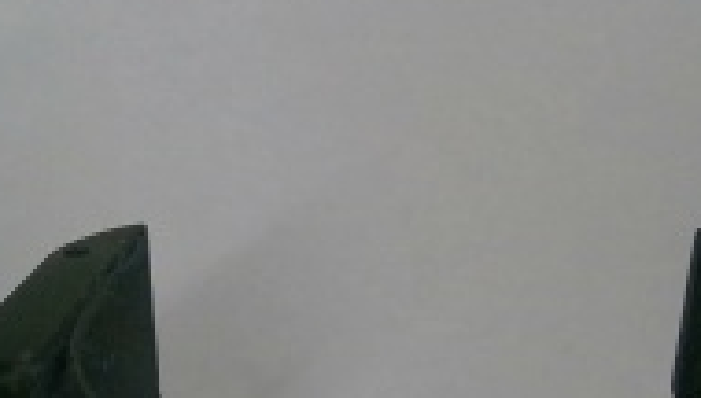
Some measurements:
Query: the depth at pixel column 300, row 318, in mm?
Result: Pixel column 300, row 318 sits about 181 mm away.
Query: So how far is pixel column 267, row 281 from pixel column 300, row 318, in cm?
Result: Close to 1.1 cm.
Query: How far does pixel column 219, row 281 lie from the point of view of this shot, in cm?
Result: Its depth is about 17.8 cm.
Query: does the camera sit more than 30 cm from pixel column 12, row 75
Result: no
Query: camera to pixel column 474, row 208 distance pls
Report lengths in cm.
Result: Roughly 22.0 cm from the viewpoint.
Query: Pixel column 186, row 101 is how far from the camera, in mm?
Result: Close to 205 mm.
